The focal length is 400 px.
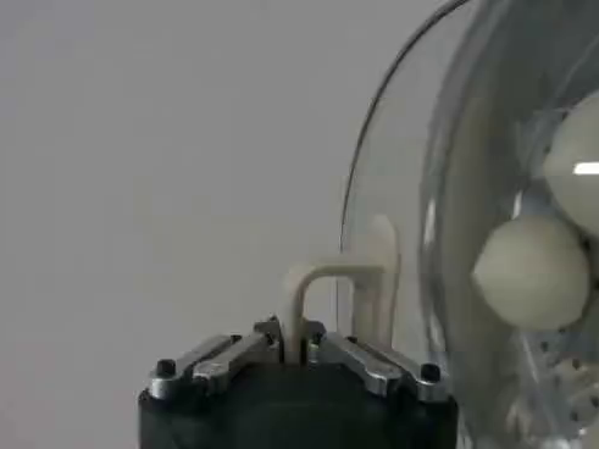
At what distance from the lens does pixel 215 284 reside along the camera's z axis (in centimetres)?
50.2

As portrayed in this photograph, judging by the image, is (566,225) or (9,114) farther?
(9,114)

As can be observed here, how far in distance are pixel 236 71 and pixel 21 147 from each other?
0.907ft

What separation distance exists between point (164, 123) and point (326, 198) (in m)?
0.21

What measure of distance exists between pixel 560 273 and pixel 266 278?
12.80 inches

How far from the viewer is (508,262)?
26.0cm

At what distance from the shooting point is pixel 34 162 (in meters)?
0.46

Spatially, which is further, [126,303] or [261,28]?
[126,303]

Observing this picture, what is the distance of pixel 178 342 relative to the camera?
0.51 meters

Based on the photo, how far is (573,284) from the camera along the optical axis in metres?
0.24

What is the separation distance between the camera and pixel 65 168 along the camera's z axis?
465 mm

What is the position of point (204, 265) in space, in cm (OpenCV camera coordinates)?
(-12.0, 5.1, 49.6)

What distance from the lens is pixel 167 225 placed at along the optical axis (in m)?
0.48

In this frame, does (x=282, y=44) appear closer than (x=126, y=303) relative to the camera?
Yes

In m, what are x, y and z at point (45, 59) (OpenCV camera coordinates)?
(-0.297, -0.194, 0.446)

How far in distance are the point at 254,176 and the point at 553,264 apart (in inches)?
12.59

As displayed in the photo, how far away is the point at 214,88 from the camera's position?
461 millimetres

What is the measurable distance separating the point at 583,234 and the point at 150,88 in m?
0.43

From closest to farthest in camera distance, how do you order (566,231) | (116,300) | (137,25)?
(566,231) → (137,25) → (116,300)

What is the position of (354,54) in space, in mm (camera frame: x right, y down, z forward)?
(62, -195, 466)

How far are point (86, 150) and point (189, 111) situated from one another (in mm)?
134

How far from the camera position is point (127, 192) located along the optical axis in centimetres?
47.4

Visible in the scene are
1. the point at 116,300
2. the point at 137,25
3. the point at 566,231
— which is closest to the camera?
the point at 566,231
